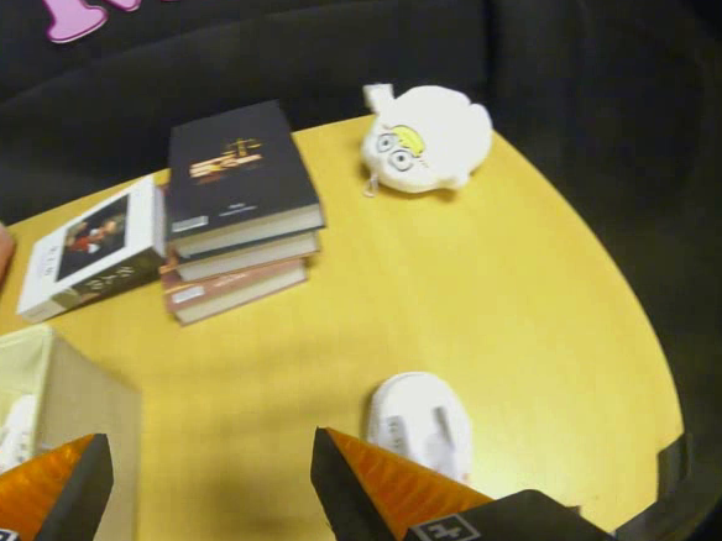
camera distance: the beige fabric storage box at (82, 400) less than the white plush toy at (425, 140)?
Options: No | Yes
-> Yes
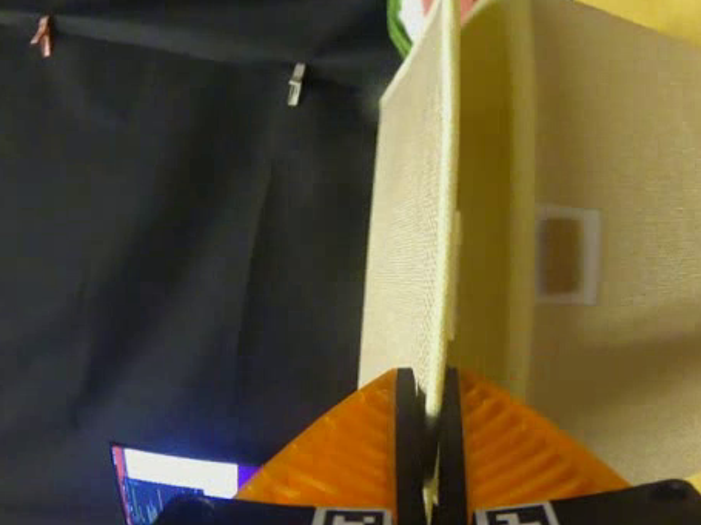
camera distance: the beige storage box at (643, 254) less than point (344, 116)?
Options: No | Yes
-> Yes
